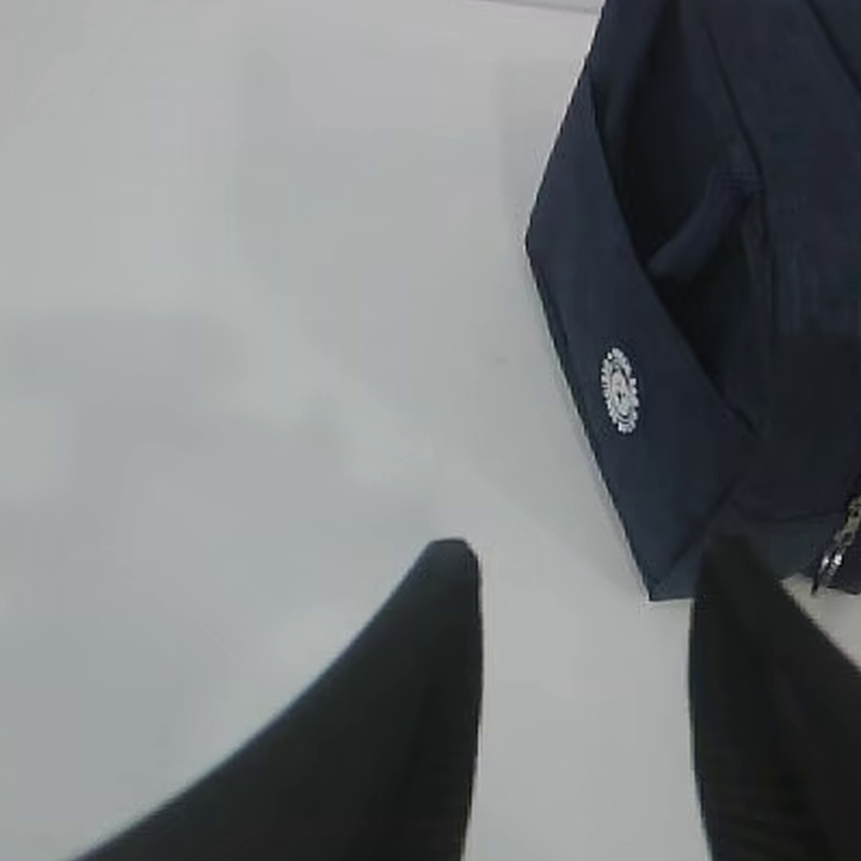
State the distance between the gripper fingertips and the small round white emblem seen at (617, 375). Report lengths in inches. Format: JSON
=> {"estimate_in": 10.9}
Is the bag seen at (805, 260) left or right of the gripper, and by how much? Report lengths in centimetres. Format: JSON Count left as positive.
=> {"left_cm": -6.1}
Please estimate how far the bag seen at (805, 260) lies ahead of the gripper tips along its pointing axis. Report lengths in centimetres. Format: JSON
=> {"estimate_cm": 18.1}
